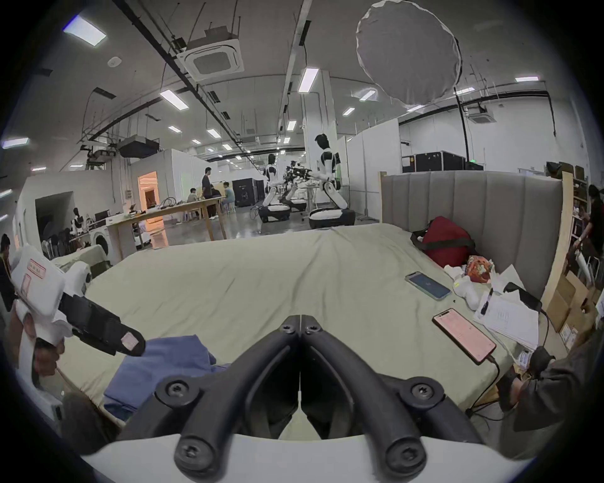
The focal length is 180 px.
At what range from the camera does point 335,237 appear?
0.985 metres

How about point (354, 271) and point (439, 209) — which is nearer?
point (354, 271)

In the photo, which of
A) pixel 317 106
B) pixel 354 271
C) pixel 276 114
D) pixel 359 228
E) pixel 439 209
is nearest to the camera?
pixel 354 271

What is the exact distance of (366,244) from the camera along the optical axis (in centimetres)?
82.7

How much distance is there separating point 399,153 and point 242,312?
2845 millimetres

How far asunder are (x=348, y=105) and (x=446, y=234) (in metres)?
8.704

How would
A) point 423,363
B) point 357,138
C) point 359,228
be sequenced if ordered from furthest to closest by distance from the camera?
point 357,138, point 359,228, point 423,363

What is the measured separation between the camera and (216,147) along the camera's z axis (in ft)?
22.980

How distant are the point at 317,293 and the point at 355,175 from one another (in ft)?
12.072

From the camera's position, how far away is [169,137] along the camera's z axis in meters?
5.939

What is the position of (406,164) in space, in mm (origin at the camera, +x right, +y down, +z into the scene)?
(2799, -2066, 3998)

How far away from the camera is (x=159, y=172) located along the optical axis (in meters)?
5.233

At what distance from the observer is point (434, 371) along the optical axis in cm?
19.4

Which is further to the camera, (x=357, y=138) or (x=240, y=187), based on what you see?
(x=240, y=187)

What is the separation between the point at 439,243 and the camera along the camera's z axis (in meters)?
0.543

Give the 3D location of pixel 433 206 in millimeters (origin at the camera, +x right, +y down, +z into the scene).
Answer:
(619, -169, 689)

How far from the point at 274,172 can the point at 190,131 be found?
6305 mm

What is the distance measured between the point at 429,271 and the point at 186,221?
292.42 inches

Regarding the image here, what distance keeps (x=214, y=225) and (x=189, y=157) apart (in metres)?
4.642

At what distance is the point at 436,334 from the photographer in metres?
0.270

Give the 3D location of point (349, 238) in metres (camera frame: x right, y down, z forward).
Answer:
(0.257, -0.019, 0.944)

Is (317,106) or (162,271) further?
(317,106)

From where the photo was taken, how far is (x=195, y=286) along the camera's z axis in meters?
0.548
